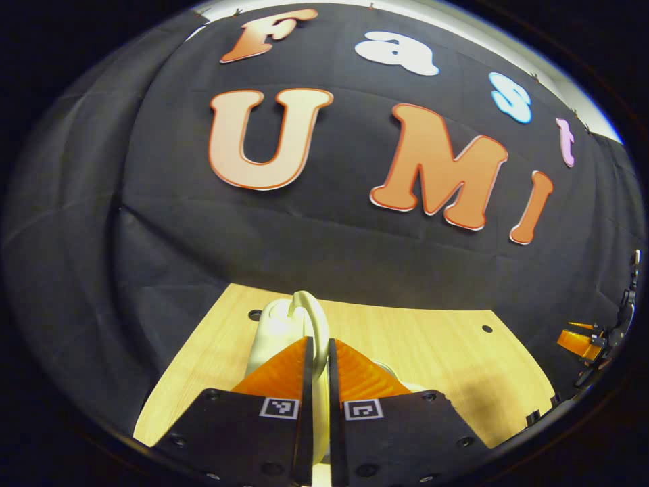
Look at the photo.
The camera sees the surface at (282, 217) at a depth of 56.4 centimetres.
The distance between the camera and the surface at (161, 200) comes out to 53.0 centimetres.
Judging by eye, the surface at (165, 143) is 45.2 centimetres from the camera.
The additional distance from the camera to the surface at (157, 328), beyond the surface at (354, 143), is 15.9 centimetres.
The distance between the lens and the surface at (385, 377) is 8.7 centimetres.
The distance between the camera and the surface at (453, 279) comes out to 64.1 centimetres.
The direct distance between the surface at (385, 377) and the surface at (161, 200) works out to 73.9 centimetres.
